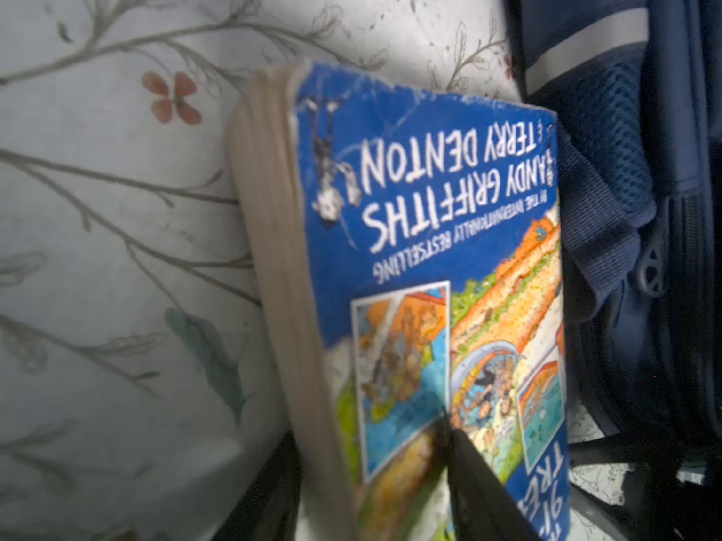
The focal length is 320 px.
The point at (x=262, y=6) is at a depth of 8.5 centimetres.
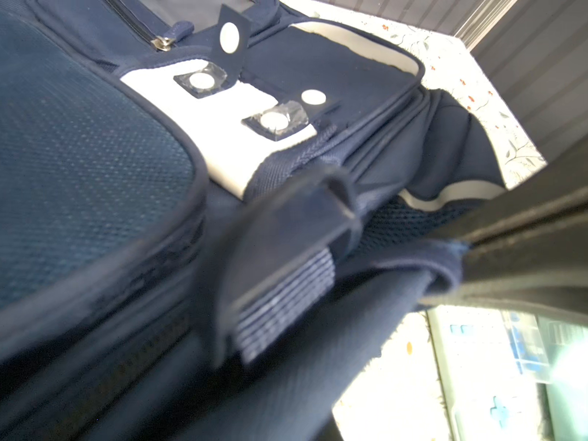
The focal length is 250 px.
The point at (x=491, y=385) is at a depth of 21.8 centimetres.
